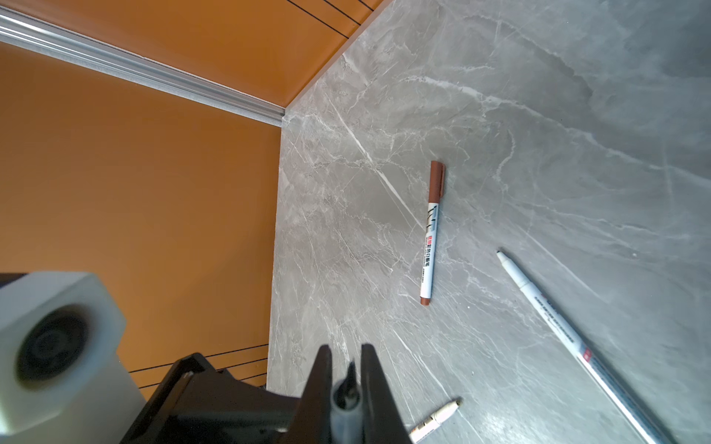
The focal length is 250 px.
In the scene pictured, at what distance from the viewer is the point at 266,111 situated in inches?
27.66

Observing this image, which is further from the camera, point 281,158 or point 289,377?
point 281,158

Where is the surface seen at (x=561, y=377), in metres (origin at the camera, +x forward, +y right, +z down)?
(0.173, 0.149, 0.104)

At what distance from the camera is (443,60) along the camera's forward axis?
27.4cm

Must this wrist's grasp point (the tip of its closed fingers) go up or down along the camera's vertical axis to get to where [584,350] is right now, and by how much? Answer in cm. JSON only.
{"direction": "down", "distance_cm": 2.9}

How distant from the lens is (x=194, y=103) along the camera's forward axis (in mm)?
620

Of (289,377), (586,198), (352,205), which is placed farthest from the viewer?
(289,377)

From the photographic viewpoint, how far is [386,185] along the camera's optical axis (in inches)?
12.98

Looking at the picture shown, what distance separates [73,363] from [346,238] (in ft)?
1.062

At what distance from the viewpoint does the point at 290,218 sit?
1.916 feet

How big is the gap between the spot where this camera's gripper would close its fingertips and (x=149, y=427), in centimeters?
9.7

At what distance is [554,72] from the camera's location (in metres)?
0.191

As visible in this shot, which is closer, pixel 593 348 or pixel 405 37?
pixel 593 348

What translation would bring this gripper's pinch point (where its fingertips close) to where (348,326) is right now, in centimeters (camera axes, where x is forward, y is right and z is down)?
(27.6, 0.1, 10.3)

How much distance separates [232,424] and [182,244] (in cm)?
60.2

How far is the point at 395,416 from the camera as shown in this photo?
6.3 centimetres

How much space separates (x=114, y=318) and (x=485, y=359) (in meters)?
0.252

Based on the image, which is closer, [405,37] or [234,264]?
[405,37]

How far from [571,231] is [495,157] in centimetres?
7.9

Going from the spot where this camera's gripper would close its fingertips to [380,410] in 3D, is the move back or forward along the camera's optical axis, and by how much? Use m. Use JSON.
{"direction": "back", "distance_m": 0.032}

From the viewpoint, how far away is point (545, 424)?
17.8 centimetres

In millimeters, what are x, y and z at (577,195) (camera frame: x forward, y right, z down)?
(173, 161, -13)

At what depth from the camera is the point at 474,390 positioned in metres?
0.219

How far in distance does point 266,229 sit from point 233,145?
8.87 inches

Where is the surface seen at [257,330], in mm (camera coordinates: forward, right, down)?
(682, -245, 292)

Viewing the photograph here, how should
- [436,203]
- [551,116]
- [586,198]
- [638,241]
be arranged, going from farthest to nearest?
1. [436,203]
2. [551,116]
3. [586,198]
4. [638,241]

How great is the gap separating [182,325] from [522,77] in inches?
29.47
